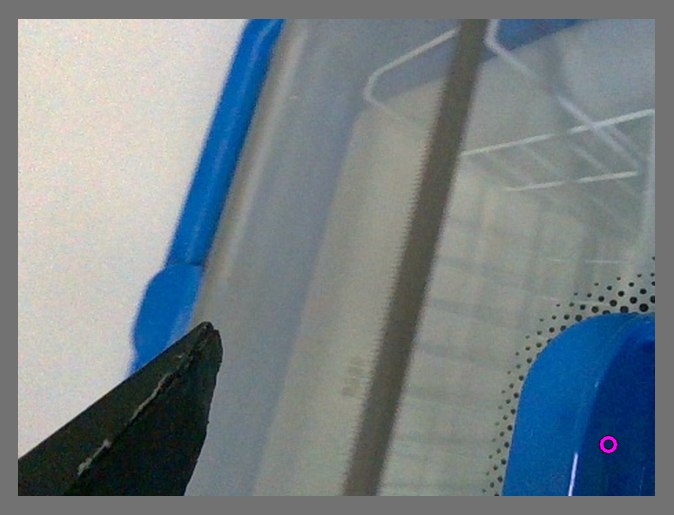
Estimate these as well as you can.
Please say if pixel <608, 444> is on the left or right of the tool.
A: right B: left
A

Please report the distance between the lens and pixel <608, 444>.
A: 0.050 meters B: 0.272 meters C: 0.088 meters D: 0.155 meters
C

